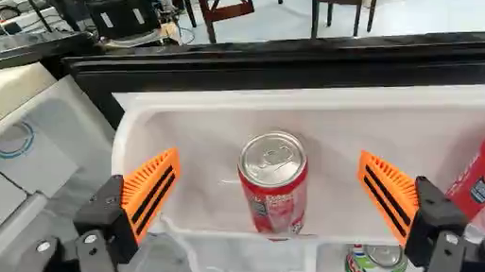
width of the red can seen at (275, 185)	5 centimeters
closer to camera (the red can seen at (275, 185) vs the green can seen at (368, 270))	The red can
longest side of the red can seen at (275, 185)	9 centimeters
